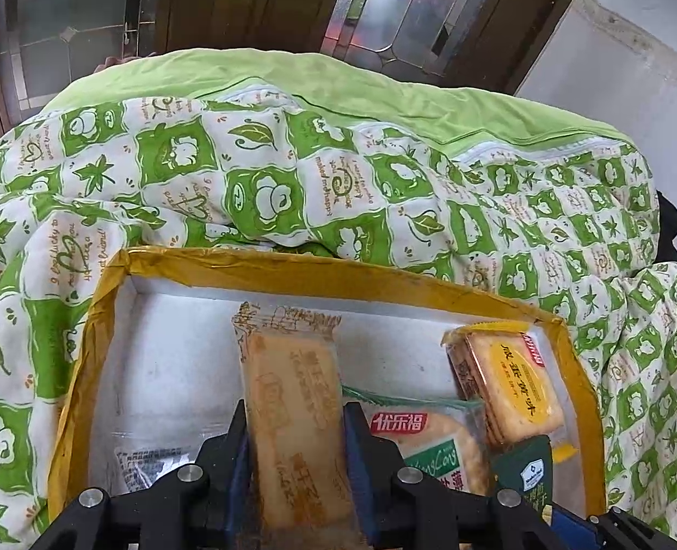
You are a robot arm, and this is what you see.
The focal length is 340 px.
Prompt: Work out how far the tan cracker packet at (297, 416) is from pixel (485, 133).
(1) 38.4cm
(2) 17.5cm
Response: (1) 38.4cm

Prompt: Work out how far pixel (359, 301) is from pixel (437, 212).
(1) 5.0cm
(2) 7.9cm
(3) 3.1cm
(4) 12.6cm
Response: (2) 7.9cm

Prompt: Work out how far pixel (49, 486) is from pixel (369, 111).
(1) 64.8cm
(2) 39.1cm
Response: (2) 39.1cm

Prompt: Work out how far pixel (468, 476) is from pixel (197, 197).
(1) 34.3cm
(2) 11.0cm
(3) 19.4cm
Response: (3) 19.4cm

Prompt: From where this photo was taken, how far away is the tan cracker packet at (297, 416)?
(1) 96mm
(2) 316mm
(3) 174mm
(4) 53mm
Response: (1) 96mm

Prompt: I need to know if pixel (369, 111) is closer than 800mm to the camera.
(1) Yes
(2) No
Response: (1) Yes

